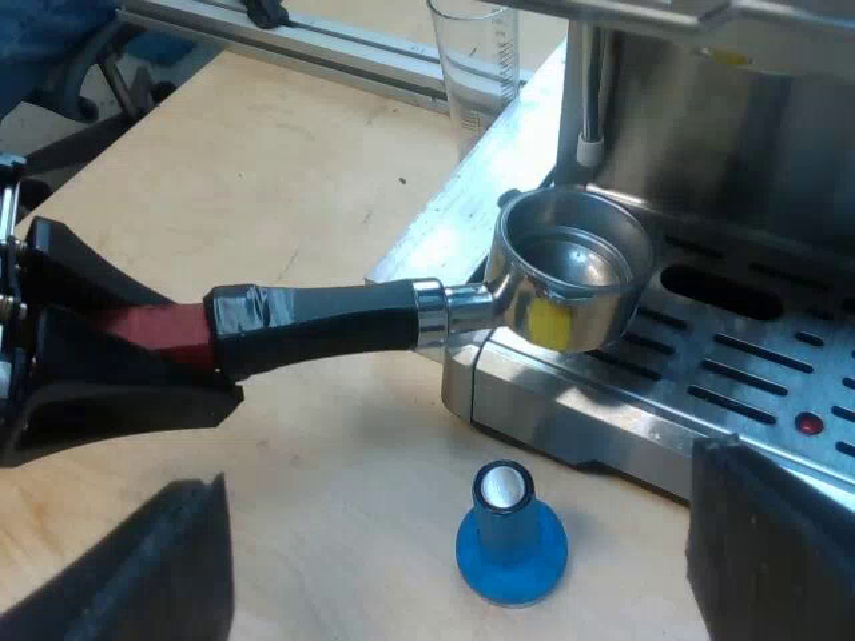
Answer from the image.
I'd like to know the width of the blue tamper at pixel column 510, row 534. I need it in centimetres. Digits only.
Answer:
4.9
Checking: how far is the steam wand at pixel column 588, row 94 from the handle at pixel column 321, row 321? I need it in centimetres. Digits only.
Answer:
18.5
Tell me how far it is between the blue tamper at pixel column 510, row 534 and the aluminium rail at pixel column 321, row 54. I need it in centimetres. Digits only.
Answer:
41.7
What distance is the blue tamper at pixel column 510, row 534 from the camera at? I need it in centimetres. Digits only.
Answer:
33.0
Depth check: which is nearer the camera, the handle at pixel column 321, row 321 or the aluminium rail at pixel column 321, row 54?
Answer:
handle
